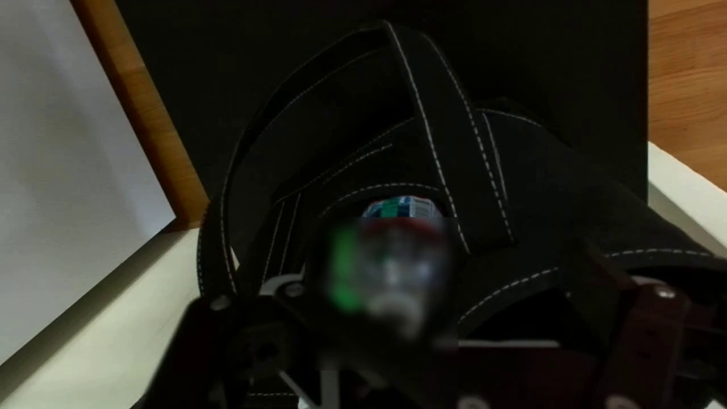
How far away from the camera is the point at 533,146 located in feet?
1.180

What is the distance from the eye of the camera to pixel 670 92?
831mm

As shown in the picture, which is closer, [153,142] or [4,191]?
[4,191]

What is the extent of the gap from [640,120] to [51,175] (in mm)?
955

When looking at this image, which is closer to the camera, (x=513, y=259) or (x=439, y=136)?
(x=513, y=259)

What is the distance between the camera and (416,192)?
0.283 m

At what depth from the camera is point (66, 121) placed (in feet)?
2.737

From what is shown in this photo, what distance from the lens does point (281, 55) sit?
1.567ft

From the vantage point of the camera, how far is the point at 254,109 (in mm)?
511

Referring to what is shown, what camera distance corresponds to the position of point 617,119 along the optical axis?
459mm

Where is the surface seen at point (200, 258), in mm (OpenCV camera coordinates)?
(-140, 44, 350)

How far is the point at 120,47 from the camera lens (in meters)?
0.956

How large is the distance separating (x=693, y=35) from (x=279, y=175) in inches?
31.86

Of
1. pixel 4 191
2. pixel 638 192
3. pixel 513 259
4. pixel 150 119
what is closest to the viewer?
pixel 513 259

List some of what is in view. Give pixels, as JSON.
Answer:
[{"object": "green bottle", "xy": [345, 275]}]

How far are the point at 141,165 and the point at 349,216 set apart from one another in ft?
2.936

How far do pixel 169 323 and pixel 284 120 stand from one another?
0.475m

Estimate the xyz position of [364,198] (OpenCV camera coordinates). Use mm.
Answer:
(-1, -6, 296)
